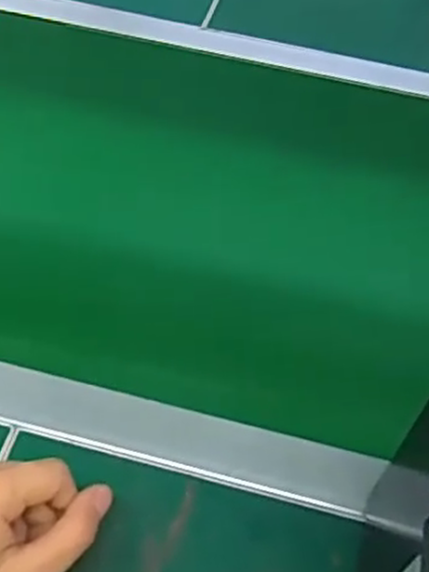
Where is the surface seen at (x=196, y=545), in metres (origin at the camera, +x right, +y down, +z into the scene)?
(-0.010, 0.142, 0.420)

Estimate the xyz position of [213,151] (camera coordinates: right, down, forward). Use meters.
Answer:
(-0.001, -0.182, 0.966)

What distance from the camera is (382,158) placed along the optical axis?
2.798ft

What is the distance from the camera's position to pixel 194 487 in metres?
0.44

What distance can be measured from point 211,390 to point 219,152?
31.9cm

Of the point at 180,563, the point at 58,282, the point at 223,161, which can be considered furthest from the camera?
the point at 58,282

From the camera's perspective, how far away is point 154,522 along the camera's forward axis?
1.405 feet

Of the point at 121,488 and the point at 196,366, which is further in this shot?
the point at 196,366

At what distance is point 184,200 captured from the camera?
99.9cm

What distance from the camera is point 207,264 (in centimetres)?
99.5

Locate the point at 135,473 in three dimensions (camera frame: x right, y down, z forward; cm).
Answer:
(-4.7, 11.0, 44.5)

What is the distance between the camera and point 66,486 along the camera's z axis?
0.40m

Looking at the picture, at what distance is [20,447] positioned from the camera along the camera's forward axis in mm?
453

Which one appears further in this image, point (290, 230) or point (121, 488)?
point (290, 230)

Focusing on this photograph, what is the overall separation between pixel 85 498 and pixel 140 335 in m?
0.65

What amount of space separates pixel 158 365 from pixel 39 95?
419 millimetres

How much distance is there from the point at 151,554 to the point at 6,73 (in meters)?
0.78

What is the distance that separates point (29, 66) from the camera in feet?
3.27

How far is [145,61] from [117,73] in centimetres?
4.4

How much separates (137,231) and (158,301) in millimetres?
104

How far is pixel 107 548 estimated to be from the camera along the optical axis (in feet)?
1.37

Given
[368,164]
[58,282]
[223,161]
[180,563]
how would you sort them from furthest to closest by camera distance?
1. [58,282]
2. [223,161]
3. [368,164]
4. [180,563]

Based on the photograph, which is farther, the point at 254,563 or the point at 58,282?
the point at 58,282
